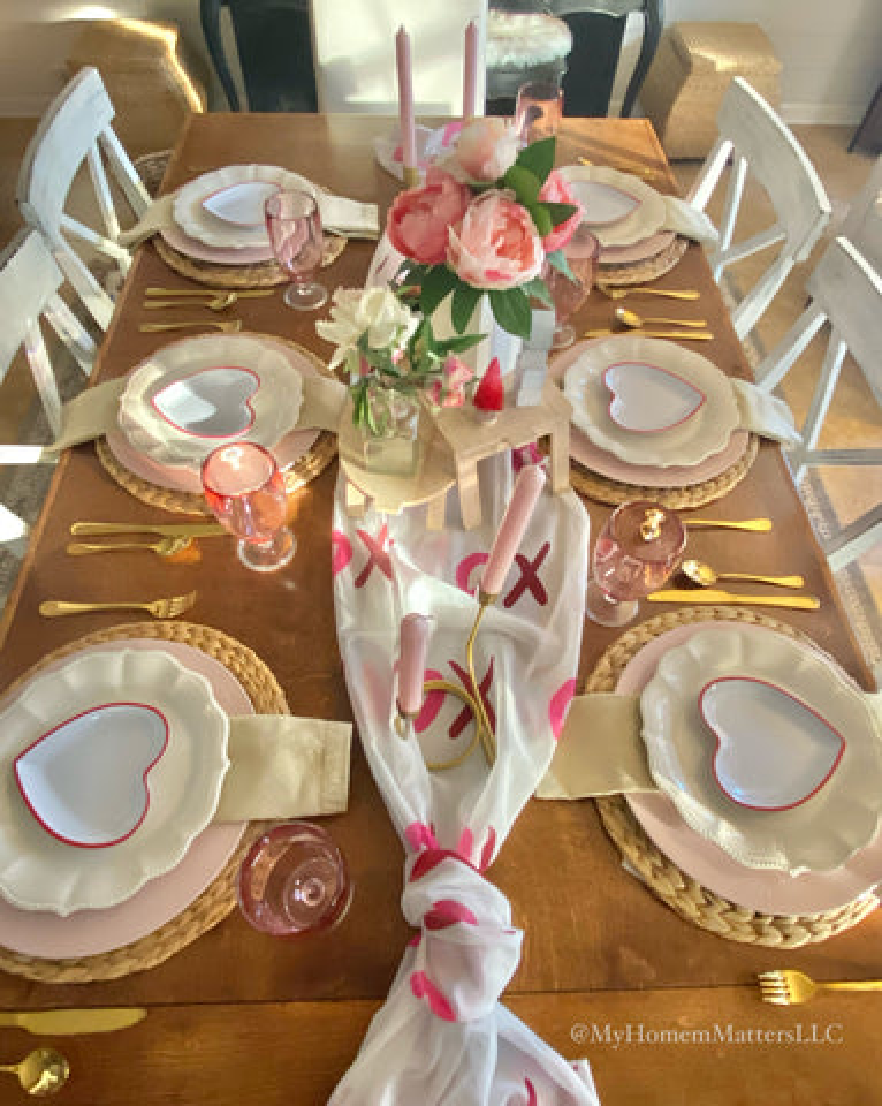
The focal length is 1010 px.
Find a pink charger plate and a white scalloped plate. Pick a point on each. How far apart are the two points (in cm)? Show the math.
Pink charger plate: at (189, 475), depth ≈ 147.8 cm
White scalloped plate: at (213, 402), depth ≈ 156.0 cm
Offset across the image ≈ 12.1 cm
Depth offset = 156.0 - 147.8 = 8.2 cm
Distance = √(offset across the image² + depth offset²) = √(12.1² + 8.2²) = 14.6 cm
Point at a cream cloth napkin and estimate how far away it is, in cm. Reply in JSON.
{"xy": [107, 408], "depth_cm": 155.7}
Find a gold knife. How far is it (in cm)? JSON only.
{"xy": [733, 597], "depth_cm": 138.4}
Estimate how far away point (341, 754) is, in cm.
123.1
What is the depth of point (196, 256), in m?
1.793
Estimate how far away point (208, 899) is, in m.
1.141
